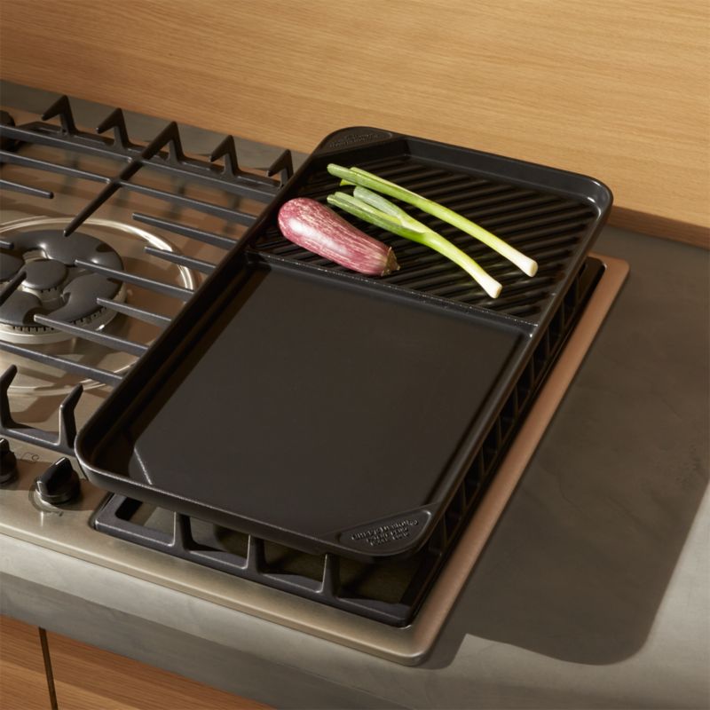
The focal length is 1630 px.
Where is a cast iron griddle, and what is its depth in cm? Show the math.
Position in the image: (338, 368)
Endpoints: (134, 497), (600, 186)
Span in the image = √((600 − 134)² + (497 − 186)²) = 560 px
Physical span ≈ 49.9 cm
Depth = focal length × physical span / span in the image = 1630 × 49.9 / 560 = 145.2 cm
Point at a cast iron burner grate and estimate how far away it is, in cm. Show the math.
Position in the image: (335, 571)
Endpoints: (122, 539), (602, 272)
Span in the image = √((602 − 122)² + (539 − 272)²) = 549 px
Physical span ≈ 46.8 cm
Depth = focal length × physical span / span in the image = 1630 × 46.8 / 549 = 139.0 cm
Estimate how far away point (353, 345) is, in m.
1.50
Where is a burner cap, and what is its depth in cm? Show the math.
Position in the image: (43, 274)
Endpoints: (22, 281), (67, 271)
Span in the image = √((67 − 22)² + (281 − 271)²) = 46 px
Physical span ≈ 4.5 cm
Depth = focal length × physical span / span in the image = 1630 × 4.5 / 46 = 159.5 cm
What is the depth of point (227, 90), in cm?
188.7
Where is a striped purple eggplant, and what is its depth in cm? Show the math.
Position in the image: (334, 238)
Endpoints: (280, 209), (396, 270)
Span in the image = √((396 − 280)² + (270 − 209)²) = 131 px
Physical span ≈ 12.6 cm
Depth = focal length × physical span / span in the image = 1630 × 12.6 / 131 = 156.8 cm
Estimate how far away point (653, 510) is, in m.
1.47
